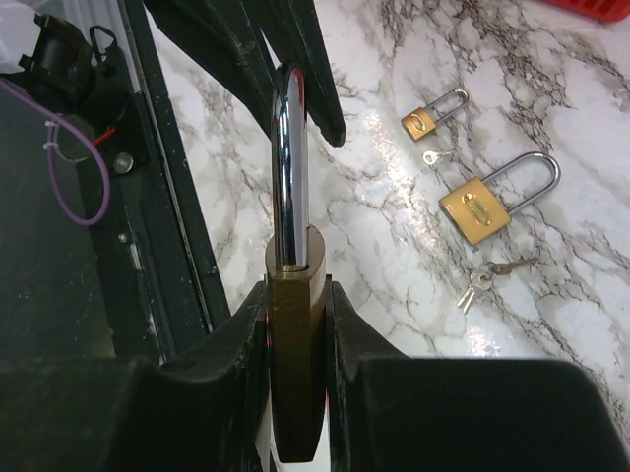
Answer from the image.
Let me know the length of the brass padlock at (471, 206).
About 0.115 metres
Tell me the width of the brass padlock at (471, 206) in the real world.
About 0.046 metres
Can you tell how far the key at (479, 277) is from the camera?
About 0.384 metres
